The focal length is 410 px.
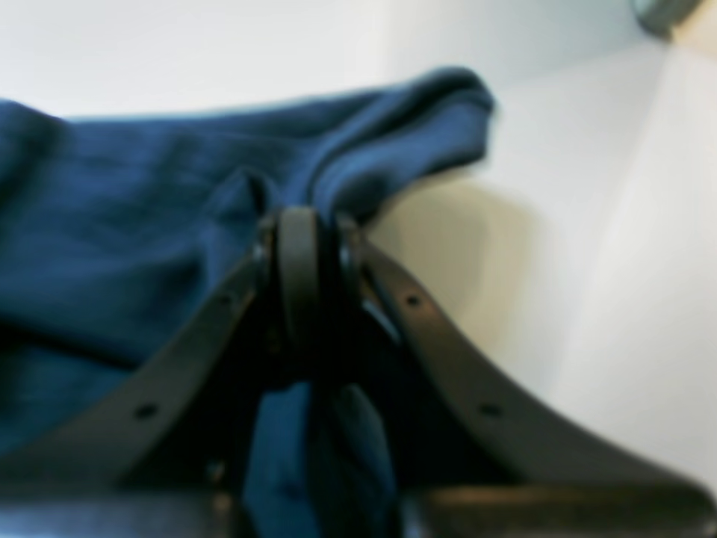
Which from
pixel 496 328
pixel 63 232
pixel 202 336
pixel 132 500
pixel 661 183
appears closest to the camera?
pixel 132 500

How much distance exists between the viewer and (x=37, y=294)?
130 mm

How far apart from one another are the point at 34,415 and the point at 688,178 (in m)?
0.328

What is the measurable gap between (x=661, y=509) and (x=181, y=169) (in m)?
0.162

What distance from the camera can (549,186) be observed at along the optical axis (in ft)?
0.725

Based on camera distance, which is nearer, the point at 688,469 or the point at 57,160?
the point at 57,160

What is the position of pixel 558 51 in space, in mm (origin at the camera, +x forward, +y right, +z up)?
(250, 116, 127)

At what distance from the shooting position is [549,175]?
0.731 feet

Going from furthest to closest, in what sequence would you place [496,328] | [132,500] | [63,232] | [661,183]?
[661,183]
[496,328]
[63,232]
[132,500]

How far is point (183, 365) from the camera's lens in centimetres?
6.4

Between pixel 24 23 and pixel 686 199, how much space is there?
35.4 cm

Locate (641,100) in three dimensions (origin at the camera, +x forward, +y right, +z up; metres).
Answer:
(0.253, 0.163, 0.098)

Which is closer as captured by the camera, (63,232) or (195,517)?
(195,517)

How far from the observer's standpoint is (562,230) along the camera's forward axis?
215 mm

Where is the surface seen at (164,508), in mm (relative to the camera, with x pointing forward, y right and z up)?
(34, -17, -21)

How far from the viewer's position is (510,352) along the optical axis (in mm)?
190

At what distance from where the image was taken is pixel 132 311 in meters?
0.137

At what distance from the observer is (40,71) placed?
179mm

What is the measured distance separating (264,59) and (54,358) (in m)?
0.167

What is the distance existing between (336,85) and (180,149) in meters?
0.094

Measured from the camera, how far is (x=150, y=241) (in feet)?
0.481
